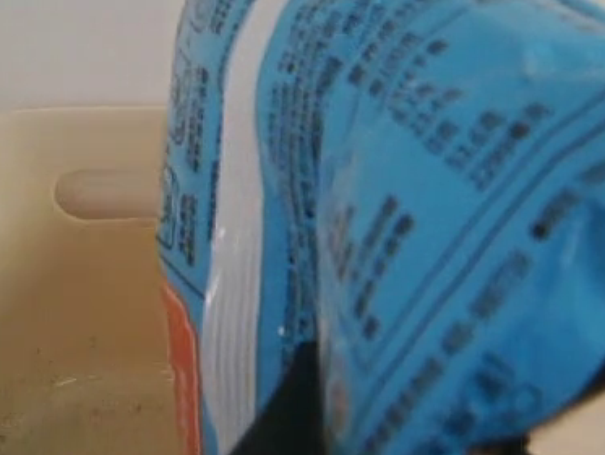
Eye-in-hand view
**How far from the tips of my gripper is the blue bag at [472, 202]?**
0.058 m

